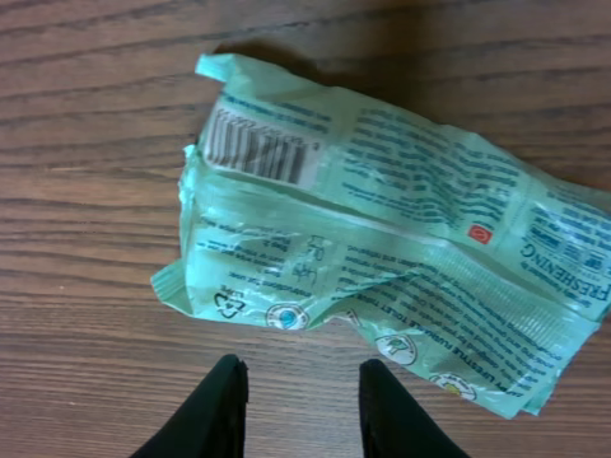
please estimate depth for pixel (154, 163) approximately 5.0 in
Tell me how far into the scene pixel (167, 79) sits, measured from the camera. approximately 4.5 in
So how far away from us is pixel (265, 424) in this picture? approximately 7.3 in
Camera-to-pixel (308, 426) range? approximately 7.2 in
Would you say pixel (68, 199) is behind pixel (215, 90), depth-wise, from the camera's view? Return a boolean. true
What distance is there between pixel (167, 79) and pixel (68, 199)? approximately 2.2 in
